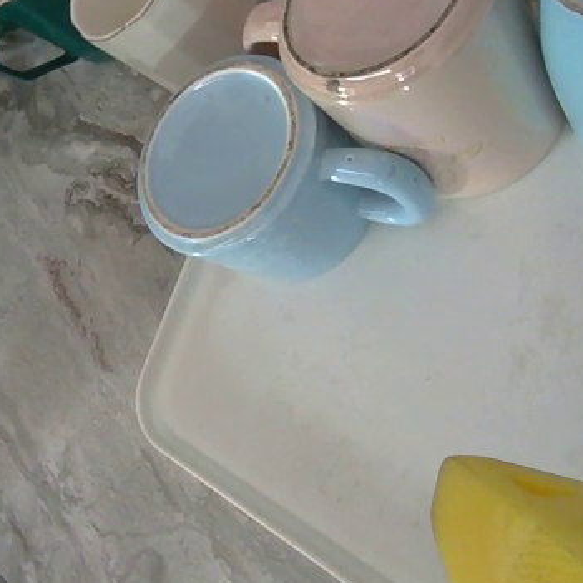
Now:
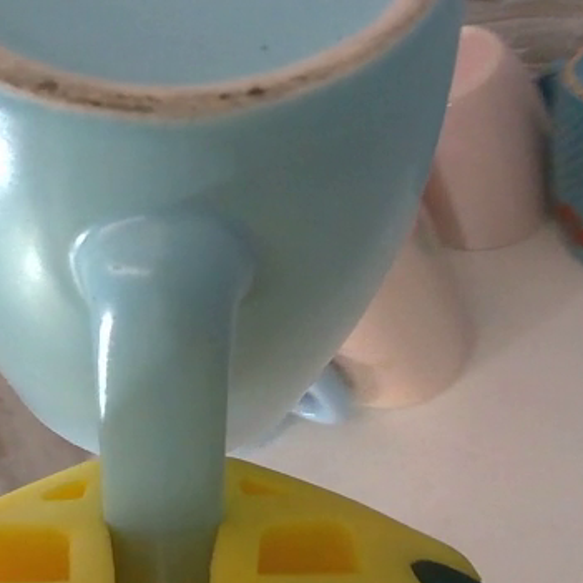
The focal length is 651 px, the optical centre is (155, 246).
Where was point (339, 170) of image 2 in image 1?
moved
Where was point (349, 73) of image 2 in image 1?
moved
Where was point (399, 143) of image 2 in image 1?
moved
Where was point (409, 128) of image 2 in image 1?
moved
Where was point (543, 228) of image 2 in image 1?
out of view
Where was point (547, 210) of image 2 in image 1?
out of view
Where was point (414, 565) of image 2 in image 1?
on the gripper
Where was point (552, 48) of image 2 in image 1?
out of view
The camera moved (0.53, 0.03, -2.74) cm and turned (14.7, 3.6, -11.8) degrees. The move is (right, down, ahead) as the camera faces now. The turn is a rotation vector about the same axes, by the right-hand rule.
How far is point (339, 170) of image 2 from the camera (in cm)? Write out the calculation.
In image 1: it moved, so can't triangulate
Estimated depth ≈ 6.2 cm
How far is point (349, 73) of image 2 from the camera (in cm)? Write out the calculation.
In image 1: it moved, so can't triangulate
Estimated depth ≈ 5.7 cm
